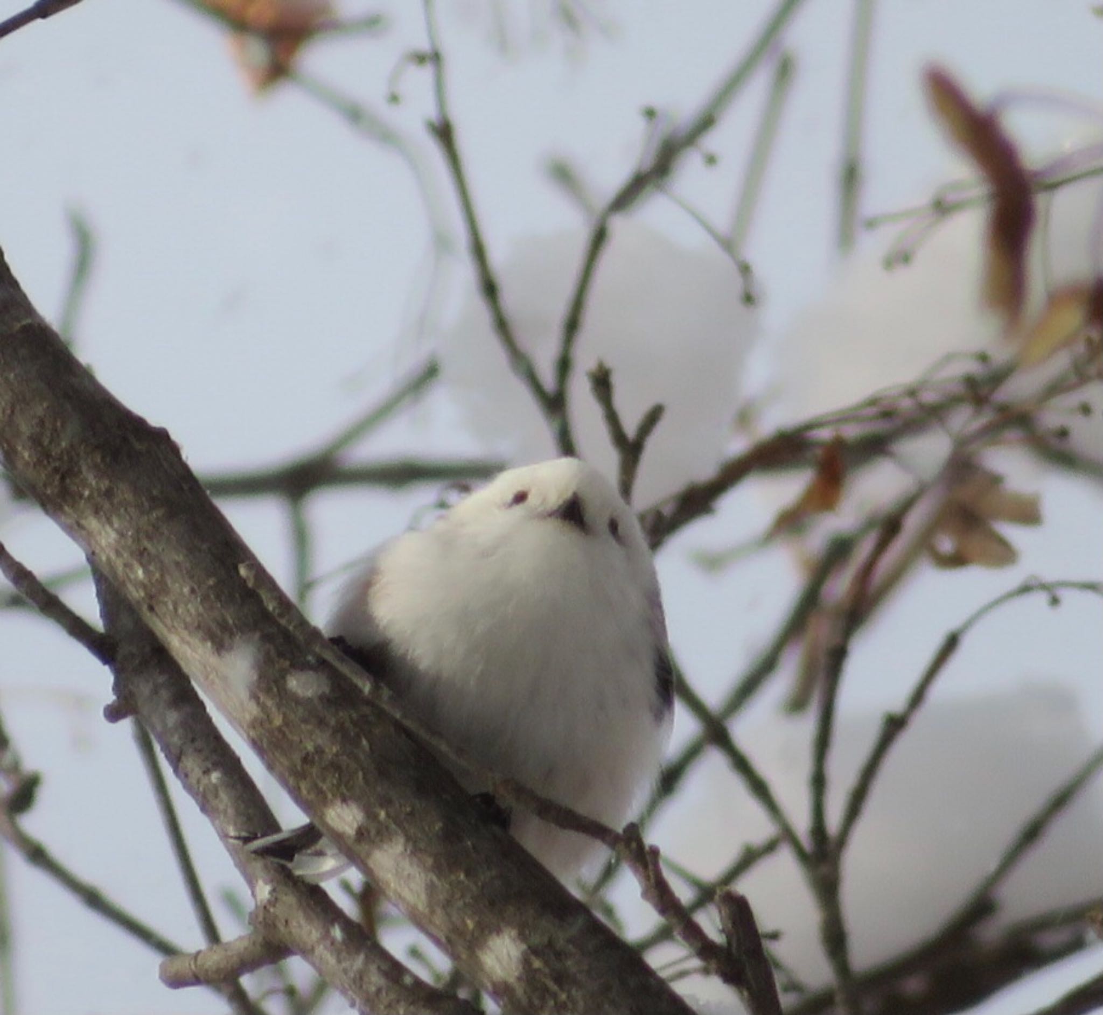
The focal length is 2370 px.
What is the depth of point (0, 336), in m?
0.353
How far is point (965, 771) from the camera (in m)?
0.475
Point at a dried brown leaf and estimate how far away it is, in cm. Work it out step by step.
Position in the image: (1000, 184)
Endpoints: (946, 72), (1018, 317)
Size in pixels = sqrt((1018 - 946)^2 + (317 - 72)^2) = 255 px
Real size: about 4.7 cm
Depth = focal length * real size / size in pixels = 2370 * 4.7 / 255 = 43.7 cm
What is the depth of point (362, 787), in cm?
32.7
